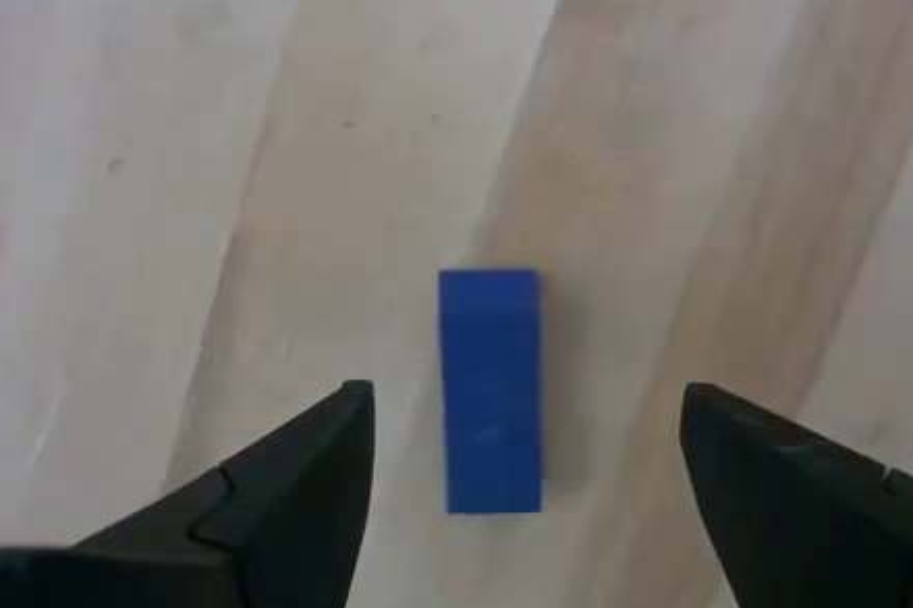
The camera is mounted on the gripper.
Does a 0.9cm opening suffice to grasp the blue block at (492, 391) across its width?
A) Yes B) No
B

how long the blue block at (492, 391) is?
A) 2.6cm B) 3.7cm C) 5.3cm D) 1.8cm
C

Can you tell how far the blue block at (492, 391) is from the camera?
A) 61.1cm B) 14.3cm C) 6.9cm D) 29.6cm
B

